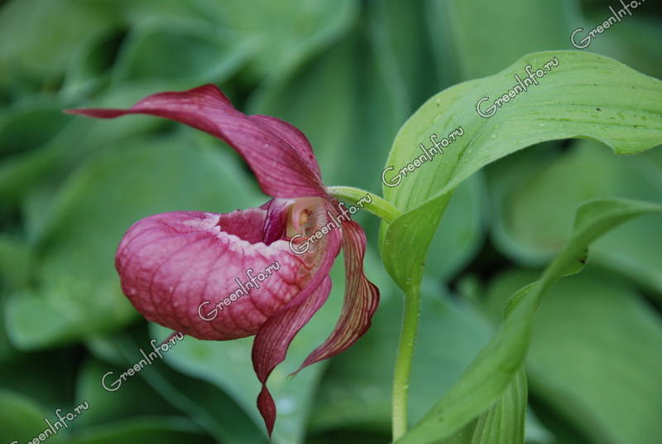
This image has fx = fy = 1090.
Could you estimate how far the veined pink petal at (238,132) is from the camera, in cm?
24.8 centimetres.

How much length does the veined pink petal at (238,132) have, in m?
0.060 metres.

